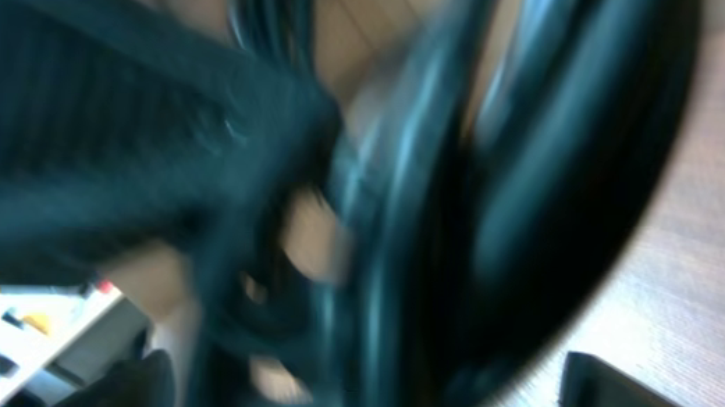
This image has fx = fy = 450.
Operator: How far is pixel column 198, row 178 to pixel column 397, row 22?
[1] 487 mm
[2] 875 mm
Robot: 2
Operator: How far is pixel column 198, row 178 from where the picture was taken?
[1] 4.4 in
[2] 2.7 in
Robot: 2
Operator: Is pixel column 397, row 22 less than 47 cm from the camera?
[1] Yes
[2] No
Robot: 2
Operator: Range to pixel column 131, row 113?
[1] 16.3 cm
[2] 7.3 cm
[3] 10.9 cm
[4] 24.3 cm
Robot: 2
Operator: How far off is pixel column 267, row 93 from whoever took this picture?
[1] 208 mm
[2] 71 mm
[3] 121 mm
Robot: 2
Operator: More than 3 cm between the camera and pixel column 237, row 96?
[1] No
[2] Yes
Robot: 2
